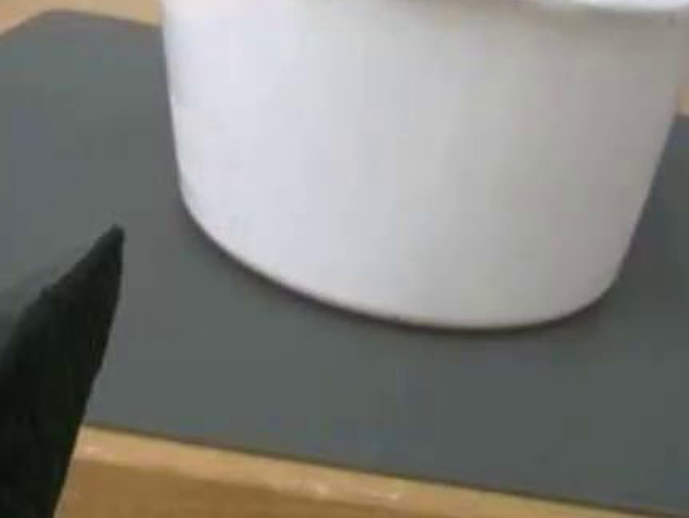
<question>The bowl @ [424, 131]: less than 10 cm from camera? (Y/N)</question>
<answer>N</answer>
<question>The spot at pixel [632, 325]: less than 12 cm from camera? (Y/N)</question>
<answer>N</answer>
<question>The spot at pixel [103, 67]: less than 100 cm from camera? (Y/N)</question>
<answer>Y</answer>
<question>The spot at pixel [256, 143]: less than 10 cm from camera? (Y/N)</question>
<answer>N</answer>
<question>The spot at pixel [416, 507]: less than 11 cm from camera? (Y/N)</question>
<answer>N</answer>
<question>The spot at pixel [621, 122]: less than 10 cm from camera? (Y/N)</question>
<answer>N</answer>
